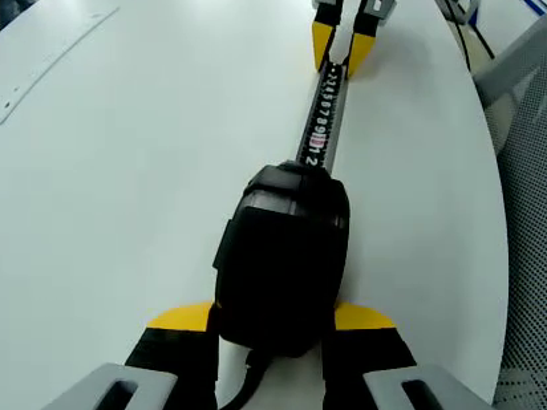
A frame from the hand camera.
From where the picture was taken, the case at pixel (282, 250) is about 9 centimetres away.
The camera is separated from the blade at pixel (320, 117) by 22 centimetres.
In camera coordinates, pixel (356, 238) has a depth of 19 centimetres.
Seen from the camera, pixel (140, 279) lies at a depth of 17 centimetres.
